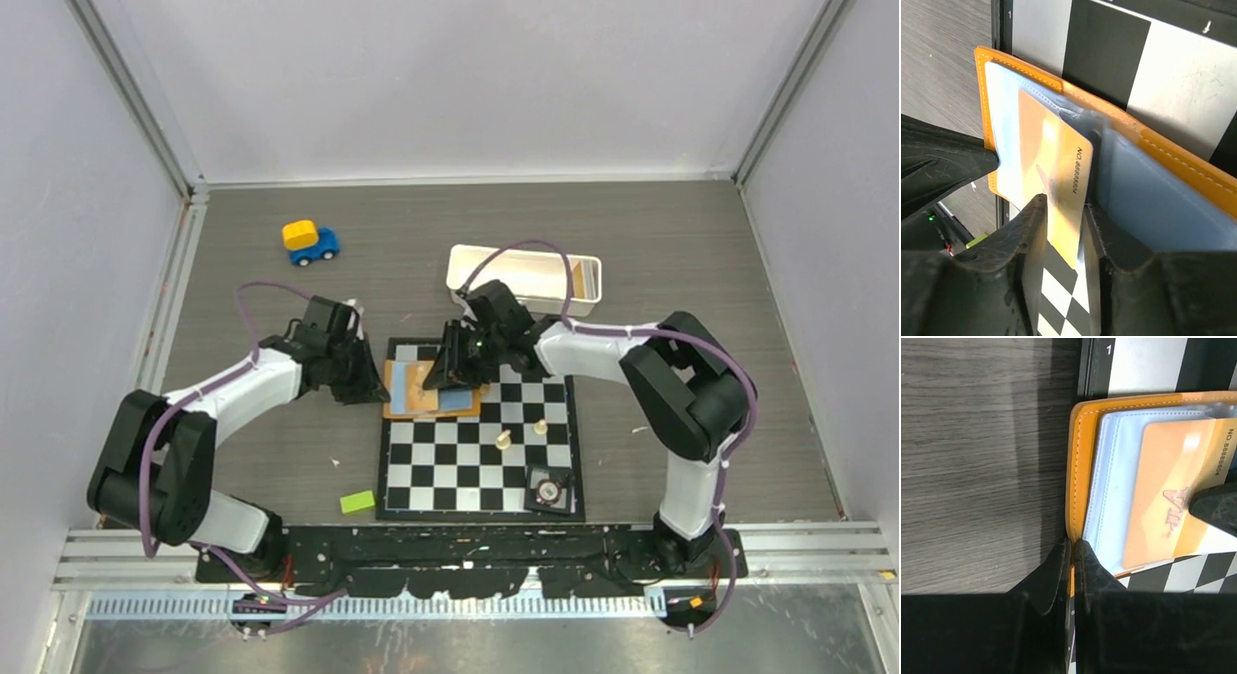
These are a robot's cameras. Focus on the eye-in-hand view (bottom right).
Input: Is the pointing axis of your fingers within 30 millimeters of the cream card at [1171, 492]? True or false?
Output: False
Input: How far ahead of the fingertips is the cream card at [1171, 492], measured along the gripper's pointing direction? Roughly is fine. Use a full sentence.
Output: The cream card at [1171, 492] lies ahead of the gripper tips, along the gripper axis, by 23 millimeters.
